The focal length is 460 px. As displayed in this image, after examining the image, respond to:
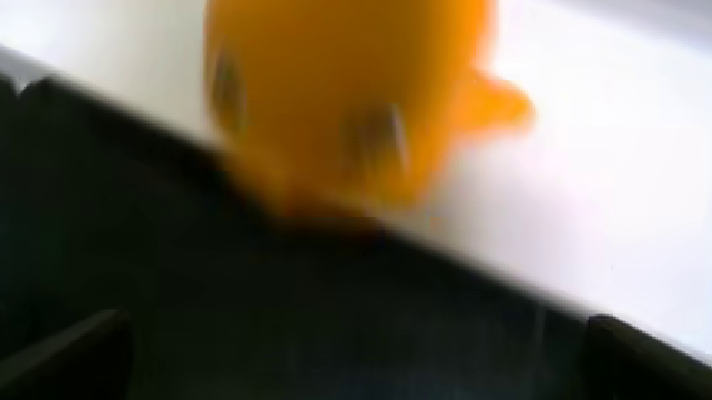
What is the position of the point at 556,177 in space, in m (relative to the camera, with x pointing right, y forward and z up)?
(0.088, 0.210, 0.010)

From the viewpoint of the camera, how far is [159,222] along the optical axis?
300 millimetres

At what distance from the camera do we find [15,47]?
9.04 inches

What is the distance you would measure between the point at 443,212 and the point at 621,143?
0.087 metres

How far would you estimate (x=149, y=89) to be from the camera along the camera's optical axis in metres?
0.224

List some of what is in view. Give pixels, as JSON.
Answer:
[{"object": "orange plush toy", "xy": [353, 73]}]

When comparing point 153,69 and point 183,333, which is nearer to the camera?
point 153,69

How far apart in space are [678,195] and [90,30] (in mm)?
293

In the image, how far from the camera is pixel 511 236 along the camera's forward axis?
202 mm

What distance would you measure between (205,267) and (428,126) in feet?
0.633

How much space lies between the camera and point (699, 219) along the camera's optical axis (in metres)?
0.205

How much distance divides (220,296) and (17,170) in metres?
0.173

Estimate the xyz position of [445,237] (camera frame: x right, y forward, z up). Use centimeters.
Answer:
(3.8, 20.3, -1.6)

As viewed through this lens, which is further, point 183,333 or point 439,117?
point 183,333

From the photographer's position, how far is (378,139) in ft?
0.513

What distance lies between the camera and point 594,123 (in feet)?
0.714

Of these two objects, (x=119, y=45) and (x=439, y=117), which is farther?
(x=119, y=45)

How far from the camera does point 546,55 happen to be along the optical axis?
0.228 metres
